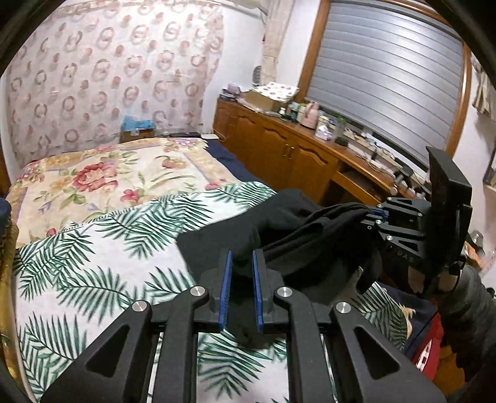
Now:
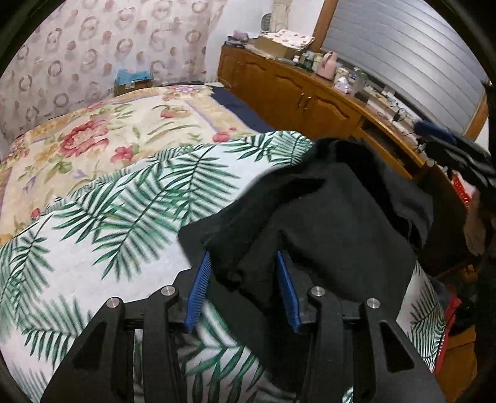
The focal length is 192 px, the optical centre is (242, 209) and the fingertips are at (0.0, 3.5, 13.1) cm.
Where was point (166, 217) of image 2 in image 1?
[169, 230]
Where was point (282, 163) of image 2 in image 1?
[243, 204]
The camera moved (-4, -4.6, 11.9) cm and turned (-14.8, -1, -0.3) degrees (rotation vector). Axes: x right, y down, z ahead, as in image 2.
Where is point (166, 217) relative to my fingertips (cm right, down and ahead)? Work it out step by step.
Same point in image 1: (169, 230)
Lens distortion: small
Without the rotation = (169, 230) rotated by (14.8, 1, 0.3) degrees = (172, 180)
Parallax in y = 180 − 217 = -37 px
Pixels from centre = 180 − 209 = -29 px
Depth = (focal length × move down − pixels from centre × move ahead) / parallax = (192 × (-4.6) − (-29) × 11.9) / (-37) = (-883.2 − (-345.1)) / (-37) = -538.1 / (-37) = 14.5 cm
Right of the camera ≈ -6.0 cm
Down from the camera ≈ 0.6 cm
Offset = (right, down, depth) − fingertips = (-6.0, 0.6, 14.5) − (0.0, 3.5, 13.1) = (-6.0, -2.9, 1.4) cm
Would closing now pinch that exact spot? no
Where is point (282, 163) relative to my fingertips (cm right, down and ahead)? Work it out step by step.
Same point in image 1: (243, 204)
Lens distortion: small
Without the rotation = (243, 204) rotated by (14.8, 1, 0.3) degrees = (247, 153)
Parallax in x = 247 − 282 = -35 px
Pixels from centre = 247 − 242 = 5 px
Depth = (focal length × move right − pixels from centre × move ahead) / parallax = (192 × (-4) − 5 × 11.9) / (-35) = (-768 − 59.5) / (-35) = -827.5 / (-35) = 23.6 cm
Right of the camera ≈ 5.2 cm
Down from the camera ≈ -5.8 cm
Offset = (right, down, depth) − fingertips = (5.2, -5.8, 23.6) − (0.0, 3.5, 13.1) = (5.2, -9.3, 10.5) cm
Would closing now pinch that exact spot? no
